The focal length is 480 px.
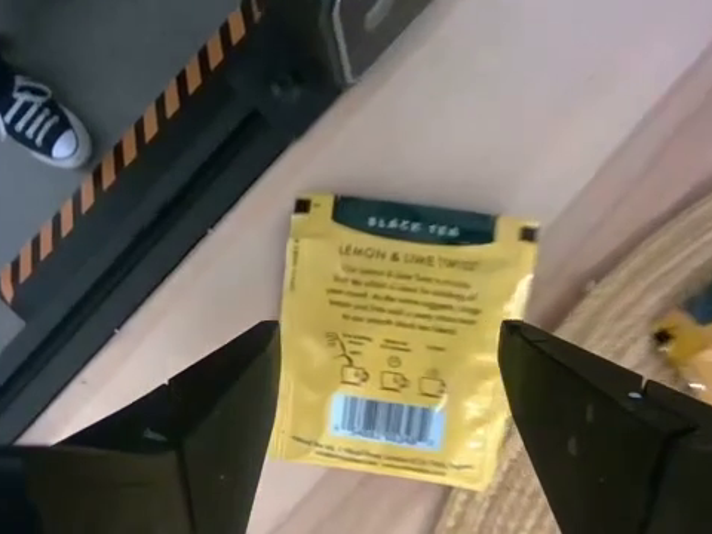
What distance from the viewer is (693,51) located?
0.129 meters

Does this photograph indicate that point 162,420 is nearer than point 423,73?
Yes

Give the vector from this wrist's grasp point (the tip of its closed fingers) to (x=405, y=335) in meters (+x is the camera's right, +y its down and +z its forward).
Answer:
(0.003, 0.000, 0.022)

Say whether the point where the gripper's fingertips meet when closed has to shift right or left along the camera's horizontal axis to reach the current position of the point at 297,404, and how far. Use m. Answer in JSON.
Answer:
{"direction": "left", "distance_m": 0.026}

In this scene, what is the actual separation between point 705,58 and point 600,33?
1.16 inches

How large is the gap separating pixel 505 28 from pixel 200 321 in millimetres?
115

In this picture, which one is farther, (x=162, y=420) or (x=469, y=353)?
(x=469, y=353)

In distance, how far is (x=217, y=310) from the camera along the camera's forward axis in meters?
0.134

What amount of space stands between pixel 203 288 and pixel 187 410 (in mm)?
73

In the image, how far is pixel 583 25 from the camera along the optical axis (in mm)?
129

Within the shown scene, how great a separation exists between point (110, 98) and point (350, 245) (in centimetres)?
81.5

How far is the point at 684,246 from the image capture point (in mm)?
131

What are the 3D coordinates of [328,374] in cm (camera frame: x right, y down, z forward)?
(-0.8, 3.0, 13.3)

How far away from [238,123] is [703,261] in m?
0.133

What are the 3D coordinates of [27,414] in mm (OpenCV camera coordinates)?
(-93, 42, 136)

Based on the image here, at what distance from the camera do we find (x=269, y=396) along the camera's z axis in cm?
9.2

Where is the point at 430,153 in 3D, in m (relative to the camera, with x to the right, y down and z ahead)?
(0.020, -0.031, 0.131)

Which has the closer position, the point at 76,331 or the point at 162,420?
the point at 162,420

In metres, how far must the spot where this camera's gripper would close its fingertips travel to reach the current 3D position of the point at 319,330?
0.030

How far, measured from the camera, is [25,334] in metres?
0.134

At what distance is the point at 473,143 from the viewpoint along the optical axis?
0.131m

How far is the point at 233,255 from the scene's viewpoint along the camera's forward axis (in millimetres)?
133

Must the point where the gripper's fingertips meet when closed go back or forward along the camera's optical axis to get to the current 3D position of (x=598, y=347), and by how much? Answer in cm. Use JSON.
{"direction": "forward", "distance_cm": 2.4}

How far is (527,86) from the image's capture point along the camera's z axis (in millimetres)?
130

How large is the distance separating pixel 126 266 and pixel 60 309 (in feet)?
0.074
